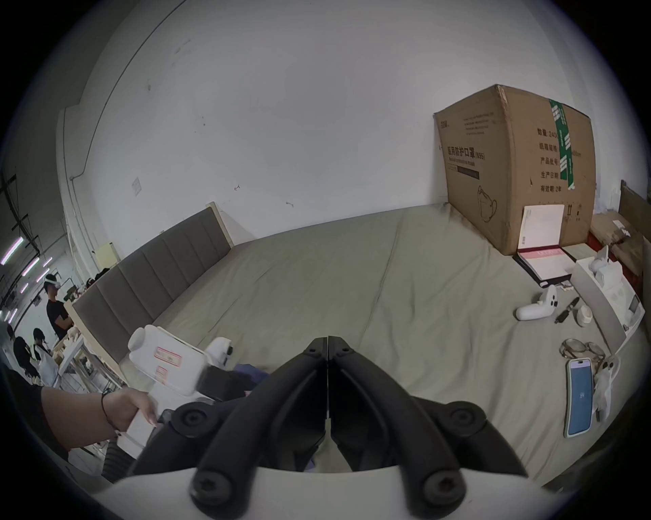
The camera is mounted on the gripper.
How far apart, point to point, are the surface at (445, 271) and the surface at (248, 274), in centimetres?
77 centimetres.
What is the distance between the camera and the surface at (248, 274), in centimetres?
82 centimetres.
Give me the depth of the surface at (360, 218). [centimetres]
103 centimetres.
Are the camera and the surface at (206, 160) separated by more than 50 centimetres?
Yes.
